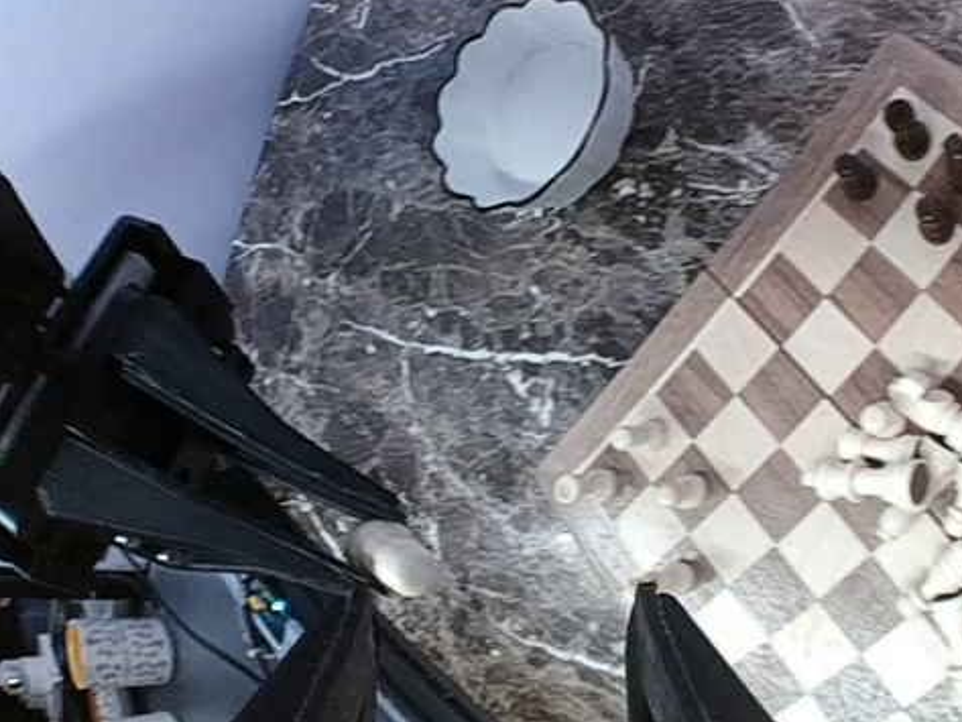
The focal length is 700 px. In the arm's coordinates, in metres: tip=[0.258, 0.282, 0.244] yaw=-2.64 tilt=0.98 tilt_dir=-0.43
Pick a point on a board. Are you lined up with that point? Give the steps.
Board: at (828, 297)
Where the gripper would land if lowered vertically: (853, 514)
Offset right in the image ~ -0.004 m
Offset up in the image ~ 0.090 m
Image right, in the arm's axes = (cos(yaw), sin(yaw)) = (cos(-2.64), sin(-2.64)) = (-0.877, -0.481)
Image up, in the arm's axes = (-sin(yaw), cos(yaw)) = (0.481, -0.877)
Move = offset right * image right + offset up * image up = -0.004 * (-0.877, -0.481) + 0.090 * (0.481, -0.877) = (0.047, -0.077) m
Goal = tip + move = (0.258, 0.282) + (0.047, -0.077) = (0.305, 0.205) m
Length of the move = sqrt(0.047**2 + (-0.077)**2) = 0.090 m
Lined up (within 0.02 m)? 0.090 >= 0.02, so no
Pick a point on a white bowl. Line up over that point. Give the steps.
White bowl: at (533, 104)
Where the gripper would land if lowered vertically: (853, 514)
Offset right in the image ~ -0.176 m
Offset up in the image ~ 0.251 m
Image right, in the arm's axes = (cos(yaw), sin(yaw)) = (cos(-2.64), sin(-2.64)) = (-0.877, -0.481)
Image up, in the arm's axes = (-sin(yaw), cos(yaw)) = (0.481, -0.877)
Move = offset right * image right + offset up * image up = -0.176 * (-0.877, -0.481) + 0.251 * (0.481, -0.877) = (0.275, -0.135) m
Goal = tip + move = (0.258, 0.282) + (0.275, -0.135) = (0.533, 0.147) m
Length of the move = sqrt(0.275**2 + (-0.135)**2) = 0.306 m
Lined up to begin with (within 0.02 m)? 0.306 >= 0.02, so no
